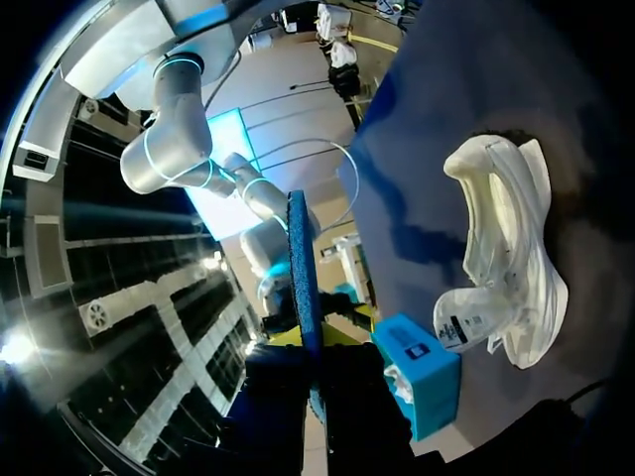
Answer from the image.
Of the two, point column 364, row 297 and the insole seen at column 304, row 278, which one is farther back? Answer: point column 364, row 297
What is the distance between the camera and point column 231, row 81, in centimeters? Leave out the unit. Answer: 175.8
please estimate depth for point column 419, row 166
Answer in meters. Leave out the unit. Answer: 0.360
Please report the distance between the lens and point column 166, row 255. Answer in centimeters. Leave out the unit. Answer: 416.9
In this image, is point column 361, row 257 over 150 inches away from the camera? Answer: No
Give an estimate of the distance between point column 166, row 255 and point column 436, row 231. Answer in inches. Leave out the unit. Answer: 214.3
